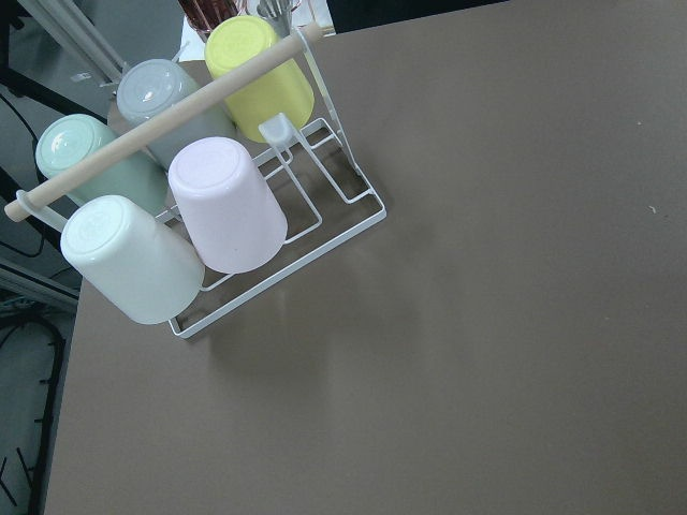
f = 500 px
closer one? the spot at (x=634, y=407) / the spot at (x=510, y=264)
Answer:
the spot at (x=634, y=407)
At what distance from the camera does the spot at (x=365, y=111) appear? A rough figure will do. Write numbers in words.
Answer:
five hundred eighteen millimetres
I want to know how far the spot at (x=422, y=405) is from the camera. A rough figure will do. Write numbers in words.
Answer:
four hundred one millimetres
depth from camera for the spot at (x=172, y=245)
A rough figure will do. Write numbers in words.
Answer:
three hundred sixty-two millimetres
depth from camera for the spot at (x=459, y=442)
A rough figure will do. Write numbers in words.
Answer:
three hundred eighty-five millimetres
What distance separates the spot at (x=634, y=407) from the spot at (x=459, y=442)? A rough figure will do. Write numbers in words.
Answer:
one hundred thirty-one millimetres
